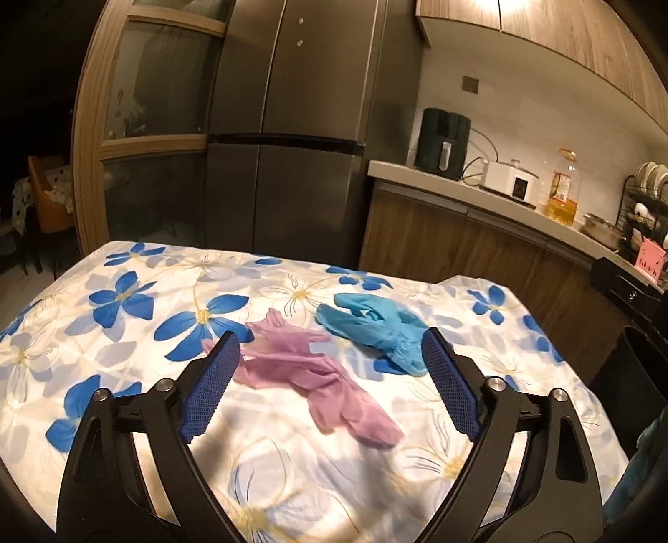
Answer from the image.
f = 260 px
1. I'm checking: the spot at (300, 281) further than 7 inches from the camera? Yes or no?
Yes
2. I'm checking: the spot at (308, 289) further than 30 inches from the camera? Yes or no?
No
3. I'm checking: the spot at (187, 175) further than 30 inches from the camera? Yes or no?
Yes
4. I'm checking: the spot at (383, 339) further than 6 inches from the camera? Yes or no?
Yes
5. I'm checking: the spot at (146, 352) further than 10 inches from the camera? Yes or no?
No
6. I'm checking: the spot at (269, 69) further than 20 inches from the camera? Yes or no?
Yes
